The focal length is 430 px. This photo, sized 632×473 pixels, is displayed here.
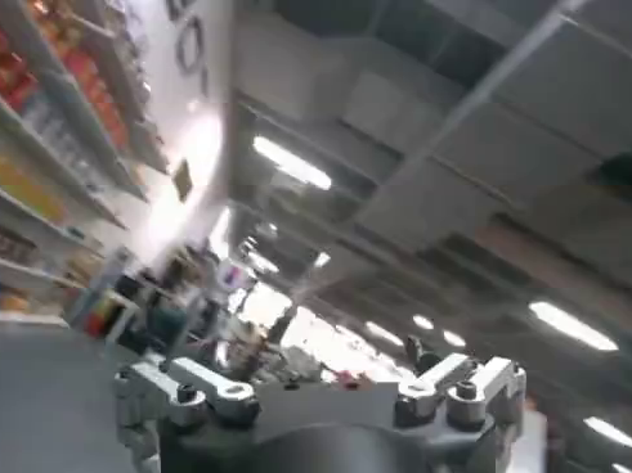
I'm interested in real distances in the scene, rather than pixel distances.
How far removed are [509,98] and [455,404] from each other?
3313 mm

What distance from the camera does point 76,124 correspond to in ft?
8.175

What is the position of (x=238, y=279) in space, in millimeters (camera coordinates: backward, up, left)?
(-3882, -395, 713)

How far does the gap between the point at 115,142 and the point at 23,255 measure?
36.22 inches

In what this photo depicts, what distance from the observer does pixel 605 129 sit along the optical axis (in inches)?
111.69

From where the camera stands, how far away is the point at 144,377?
14.7 cm

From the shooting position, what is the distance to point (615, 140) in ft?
9.400

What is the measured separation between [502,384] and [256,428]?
3.48 inches

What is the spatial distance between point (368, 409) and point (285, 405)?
2.7 centimetres

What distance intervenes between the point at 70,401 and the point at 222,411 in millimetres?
2763

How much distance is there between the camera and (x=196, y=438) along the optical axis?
12.1cm

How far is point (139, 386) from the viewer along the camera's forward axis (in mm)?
147

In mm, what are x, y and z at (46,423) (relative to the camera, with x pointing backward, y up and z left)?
(-1876, -865, 1245)

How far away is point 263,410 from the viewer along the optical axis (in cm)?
13.3

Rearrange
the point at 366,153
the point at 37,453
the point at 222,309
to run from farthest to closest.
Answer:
the point at 366,153 > the point at 222,309 > the point at 37,453

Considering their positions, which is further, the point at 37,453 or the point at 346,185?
the point at 346,185

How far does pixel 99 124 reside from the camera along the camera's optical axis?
2414 millimetres

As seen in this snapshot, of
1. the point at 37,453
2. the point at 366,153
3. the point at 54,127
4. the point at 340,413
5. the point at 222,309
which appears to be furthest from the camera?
the point at 366,153

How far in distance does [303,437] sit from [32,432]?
6.990 feet

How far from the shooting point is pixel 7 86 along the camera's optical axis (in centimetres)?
166.7

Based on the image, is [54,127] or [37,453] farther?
[54,127]

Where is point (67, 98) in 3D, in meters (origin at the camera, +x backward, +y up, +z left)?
(-2.129, 0.712, 1.280)
